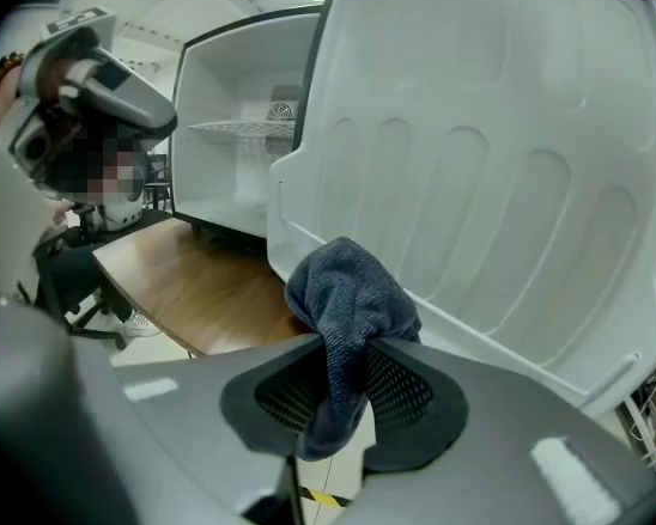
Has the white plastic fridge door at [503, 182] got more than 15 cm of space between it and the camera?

No.

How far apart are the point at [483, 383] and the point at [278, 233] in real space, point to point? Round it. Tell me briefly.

Around 22 cm, point to point.

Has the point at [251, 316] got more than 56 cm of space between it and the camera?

No.

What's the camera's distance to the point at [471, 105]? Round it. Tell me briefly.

7 cm from the camera.

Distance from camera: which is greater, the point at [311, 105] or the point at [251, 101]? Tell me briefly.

I think the point at [251, 101].

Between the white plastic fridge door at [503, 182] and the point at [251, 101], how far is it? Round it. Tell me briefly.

~65 cm

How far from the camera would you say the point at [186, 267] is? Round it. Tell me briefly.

It's roughly 31 cm from the lens.

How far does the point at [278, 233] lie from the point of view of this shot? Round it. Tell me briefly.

That's 21 cm.

